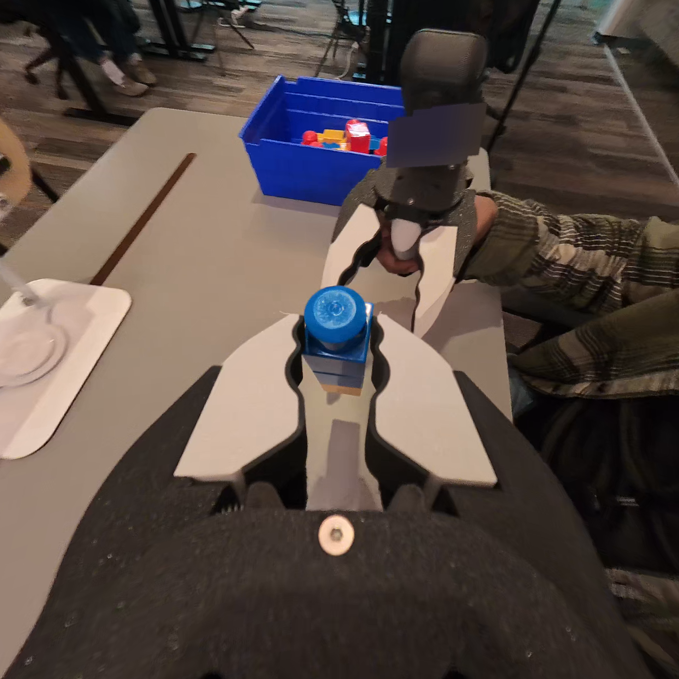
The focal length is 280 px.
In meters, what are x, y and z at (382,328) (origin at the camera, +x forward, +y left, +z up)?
(0.115, -0.017, 0.004)

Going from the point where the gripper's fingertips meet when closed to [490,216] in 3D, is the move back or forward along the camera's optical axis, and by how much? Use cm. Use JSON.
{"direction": "forward", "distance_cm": 13.7}

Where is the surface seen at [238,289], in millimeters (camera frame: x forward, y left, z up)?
(418, 148, 73)

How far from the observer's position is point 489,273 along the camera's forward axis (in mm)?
327

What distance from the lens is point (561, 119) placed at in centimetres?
207.4

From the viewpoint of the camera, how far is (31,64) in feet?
6.88

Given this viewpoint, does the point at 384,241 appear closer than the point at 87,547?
No

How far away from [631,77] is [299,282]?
12.553 feet

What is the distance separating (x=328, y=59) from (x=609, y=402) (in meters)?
3.30

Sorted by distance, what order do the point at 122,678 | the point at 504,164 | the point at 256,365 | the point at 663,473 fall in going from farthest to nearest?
1. the point at 504,164
2. the point at 663,473
3. the point at 256,365
4. the point at 122,678

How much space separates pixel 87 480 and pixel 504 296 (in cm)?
61.0

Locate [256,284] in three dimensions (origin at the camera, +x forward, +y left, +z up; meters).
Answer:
(0.424, 0.123, 0.082)

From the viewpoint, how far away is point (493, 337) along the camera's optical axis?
389 millimetres

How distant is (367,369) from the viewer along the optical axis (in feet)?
1.20

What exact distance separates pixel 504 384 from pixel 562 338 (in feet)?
0.42

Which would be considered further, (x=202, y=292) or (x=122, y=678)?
(x=202, y=292)

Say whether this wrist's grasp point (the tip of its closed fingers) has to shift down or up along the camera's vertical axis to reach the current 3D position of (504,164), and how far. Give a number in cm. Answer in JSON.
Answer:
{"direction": "up", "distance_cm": 110.1}

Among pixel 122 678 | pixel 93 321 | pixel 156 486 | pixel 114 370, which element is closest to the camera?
pixel 122 678

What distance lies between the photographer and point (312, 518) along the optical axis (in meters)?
0.05

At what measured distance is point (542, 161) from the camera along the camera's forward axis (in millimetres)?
1834

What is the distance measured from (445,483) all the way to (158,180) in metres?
0.68

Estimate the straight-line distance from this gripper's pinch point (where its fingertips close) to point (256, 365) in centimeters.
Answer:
6.0

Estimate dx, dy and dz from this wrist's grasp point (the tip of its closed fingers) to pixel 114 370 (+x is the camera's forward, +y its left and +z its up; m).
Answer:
(0.213, 0.282, -0.049)

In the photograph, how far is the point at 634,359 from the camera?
31.7 cm

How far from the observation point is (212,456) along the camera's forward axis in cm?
6.6

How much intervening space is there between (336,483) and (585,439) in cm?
29.1
